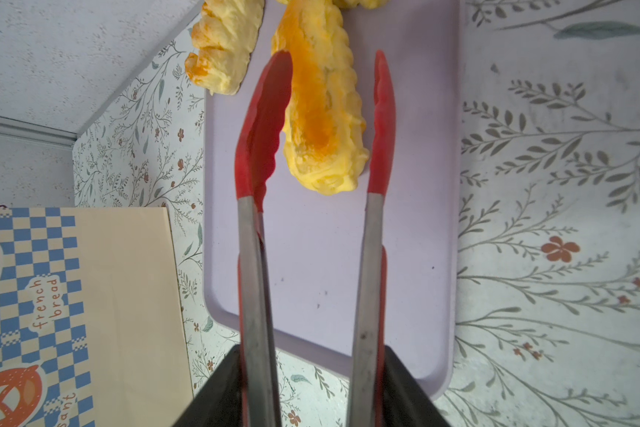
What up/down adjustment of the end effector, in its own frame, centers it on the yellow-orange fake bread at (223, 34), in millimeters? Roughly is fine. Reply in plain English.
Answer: The up/down offset of the yellow-orange fake bread at (223, 34) from the tool axis, in the gripper frame, is 127 mm up.
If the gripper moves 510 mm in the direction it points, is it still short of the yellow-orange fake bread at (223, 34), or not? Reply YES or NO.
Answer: NO.
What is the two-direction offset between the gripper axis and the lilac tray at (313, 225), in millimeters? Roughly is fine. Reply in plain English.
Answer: The in-plane displacement from the gripper axis to the lilac tray at (313, 225) amounts to 3 mm right and 22 mm down.
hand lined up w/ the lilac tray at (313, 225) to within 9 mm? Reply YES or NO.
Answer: NO.
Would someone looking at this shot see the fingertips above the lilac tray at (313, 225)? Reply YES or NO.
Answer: NO.
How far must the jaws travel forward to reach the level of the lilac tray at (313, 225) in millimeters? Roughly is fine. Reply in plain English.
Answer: In the gripper's forward direction, the gap from the tips to the lilac tray at (313, 225) measures 140 mm.
